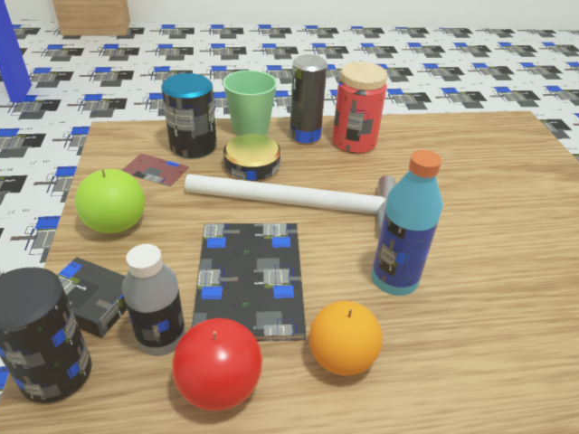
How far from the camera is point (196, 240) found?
643 mm

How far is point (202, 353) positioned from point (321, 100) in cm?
47.2

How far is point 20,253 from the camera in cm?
156.5

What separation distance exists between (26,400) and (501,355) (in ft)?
1.564

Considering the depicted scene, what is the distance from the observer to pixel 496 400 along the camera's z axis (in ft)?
1.603

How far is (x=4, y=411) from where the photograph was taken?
0.466m

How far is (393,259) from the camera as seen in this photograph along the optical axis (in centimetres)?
55.2

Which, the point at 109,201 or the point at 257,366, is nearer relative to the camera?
the point at 257,366

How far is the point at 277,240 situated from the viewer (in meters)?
0.634

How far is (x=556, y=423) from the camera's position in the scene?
0.473 metres

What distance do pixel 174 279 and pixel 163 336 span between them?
0.063 metres

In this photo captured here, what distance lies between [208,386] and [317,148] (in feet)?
1.568

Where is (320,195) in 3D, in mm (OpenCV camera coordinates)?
(43, -29, 684)

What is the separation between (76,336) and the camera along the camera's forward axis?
1.499ft

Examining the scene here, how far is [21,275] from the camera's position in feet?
1.411

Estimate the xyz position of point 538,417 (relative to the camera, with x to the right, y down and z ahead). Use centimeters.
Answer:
(24.1, 19.4, 47.7)

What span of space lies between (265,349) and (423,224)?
0.210 m

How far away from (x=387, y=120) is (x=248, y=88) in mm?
254

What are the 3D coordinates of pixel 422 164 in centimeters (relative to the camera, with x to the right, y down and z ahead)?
(13.0, -5.2, 48.3)
